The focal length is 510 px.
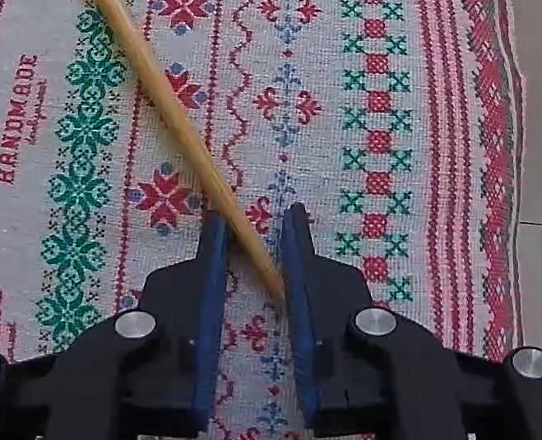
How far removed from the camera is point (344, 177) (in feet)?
0.43

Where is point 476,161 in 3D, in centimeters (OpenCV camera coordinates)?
(5.7, -1.4, 13.3)

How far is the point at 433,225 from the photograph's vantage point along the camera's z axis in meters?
0.13

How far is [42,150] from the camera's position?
13.3 centimetres

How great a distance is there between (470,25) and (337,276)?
0.313 ft

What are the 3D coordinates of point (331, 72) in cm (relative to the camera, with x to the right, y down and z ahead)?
(1.7, -4.0, 13.4)

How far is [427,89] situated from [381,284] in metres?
0.06

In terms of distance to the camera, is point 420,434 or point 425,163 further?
point 425,163

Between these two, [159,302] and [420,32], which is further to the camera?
[420,32]

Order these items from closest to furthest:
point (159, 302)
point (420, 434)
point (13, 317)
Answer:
point (420, 434) < point (159, 302) < point (13, 317)

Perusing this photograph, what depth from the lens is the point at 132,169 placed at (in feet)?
0.43

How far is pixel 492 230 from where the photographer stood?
0.13 m

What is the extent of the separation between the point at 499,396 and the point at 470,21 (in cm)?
11.7

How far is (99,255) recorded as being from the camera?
0.424 feet

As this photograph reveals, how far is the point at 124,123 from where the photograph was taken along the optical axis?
5.27 inches

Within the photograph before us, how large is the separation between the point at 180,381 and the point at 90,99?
3.63 inches

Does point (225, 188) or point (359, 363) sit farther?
point (225, 188)

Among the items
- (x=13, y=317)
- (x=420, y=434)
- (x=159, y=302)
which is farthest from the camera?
(x=13, y=317)

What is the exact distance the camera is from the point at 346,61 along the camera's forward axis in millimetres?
135

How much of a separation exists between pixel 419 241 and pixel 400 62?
5.0 cm

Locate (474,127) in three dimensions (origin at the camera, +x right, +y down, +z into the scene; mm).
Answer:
(58, -24, 134)

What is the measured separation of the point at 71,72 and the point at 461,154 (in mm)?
114

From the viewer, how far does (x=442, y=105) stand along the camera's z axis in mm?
133
